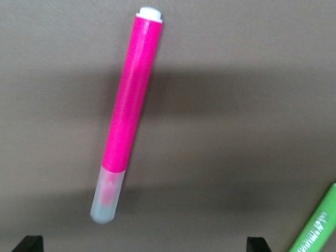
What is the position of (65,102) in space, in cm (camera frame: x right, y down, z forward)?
(-5.9, -1.4, 20.0)

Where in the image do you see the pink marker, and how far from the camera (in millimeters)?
[127, 114], 194 millimeters

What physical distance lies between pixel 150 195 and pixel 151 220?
0.02 meters

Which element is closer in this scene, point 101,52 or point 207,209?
point 101,52

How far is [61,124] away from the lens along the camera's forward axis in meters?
0.20

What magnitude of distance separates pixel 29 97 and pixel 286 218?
0.18 metres

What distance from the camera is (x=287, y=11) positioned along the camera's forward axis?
0.19 metres

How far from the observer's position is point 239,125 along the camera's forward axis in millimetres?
210

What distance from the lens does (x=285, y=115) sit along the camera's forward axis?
0.688 ft

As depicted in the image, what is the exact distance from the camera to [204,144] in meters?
0.21

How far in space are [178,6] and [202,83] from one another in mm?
46

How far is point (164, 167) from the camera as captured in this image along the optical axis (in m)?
0.21

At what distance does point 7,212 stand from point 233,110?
0.15 m

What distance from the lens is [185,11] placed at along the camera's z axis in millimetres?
189

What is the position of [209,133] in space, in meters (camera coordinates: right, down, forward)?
(0.025, 0.004, 0.210)

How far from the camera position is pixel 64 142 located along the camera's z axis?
20.6 centimetres

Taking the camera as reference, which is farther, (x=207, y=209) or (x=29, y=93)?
(x=207, y=209)
